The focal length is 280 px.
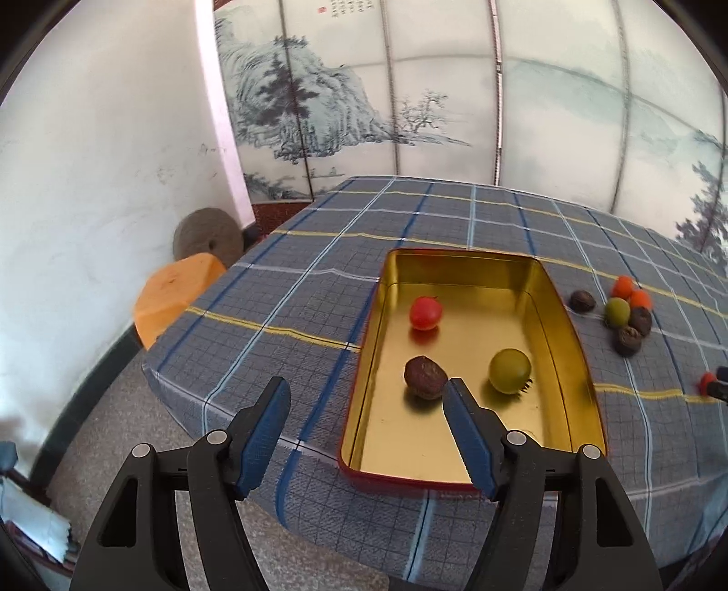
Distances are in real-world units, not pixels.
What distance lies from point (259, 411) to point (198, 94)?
1.849 metres

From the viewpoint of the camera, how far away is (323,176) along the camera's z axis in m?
1.346

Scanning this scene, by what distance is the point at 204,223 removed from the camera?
134.7 cm

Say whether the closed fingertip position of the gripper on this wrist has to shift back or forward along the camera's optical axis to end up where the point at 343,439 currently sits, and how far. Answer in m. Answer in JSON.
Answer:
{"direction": "forward", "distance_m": 0.019}

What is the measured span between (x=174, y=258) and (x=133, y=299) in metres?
0.335

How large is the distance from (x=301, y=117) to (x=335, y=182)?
1.320 ft

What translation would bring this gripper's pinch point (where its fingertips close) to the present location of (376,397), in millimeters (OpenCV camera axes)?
(10, 39, 92)

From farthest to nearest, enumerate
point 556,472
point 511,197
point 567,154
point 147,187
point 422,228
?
point 147,187
point 567,154
point 511,197
point 422,228
point 556,472

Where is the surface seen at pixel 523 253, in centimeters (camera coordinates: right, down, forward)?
(23.8, -8.2, 36.7)

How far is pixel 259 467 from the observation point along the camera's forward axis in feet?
0.239

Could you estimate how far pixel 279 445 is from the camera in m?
0.194

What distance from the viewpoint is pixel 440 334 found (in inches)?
10.54

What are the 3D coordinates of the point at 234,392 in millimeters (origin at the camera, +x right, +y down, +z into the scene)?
(-122, 79, 234)

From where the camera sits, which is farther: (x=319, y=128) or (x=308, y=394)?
(x=319, y=128)

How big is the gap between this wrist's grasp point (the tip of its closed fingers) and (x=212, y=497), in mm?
91

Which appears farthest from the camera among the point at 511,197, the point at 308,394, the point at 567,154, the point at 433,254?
the point at 567,154

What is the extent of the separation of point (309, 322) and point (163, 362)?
7.59 inches

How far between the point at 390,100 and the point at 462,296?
3.653 feet

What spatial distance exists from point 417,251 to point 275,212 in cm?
155.9

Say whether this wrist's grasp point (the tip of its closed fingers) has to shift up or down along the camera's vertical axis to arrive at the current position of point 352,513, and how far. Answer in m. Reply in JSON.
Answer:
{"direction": "down", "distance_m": 0.104}

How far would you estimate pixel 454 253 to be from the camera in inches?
11.48

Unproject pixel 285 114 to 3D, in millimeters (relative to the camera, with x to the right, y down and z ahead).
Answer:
(-410, -998, 1148)

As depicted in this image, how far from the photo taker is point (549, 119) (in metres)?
0.630

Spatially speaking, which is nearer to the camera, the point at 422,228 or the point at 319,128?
the point at 422,228

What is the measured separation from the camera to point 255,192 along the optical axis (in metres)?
1.564

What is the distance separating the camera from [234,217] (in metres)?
1.648
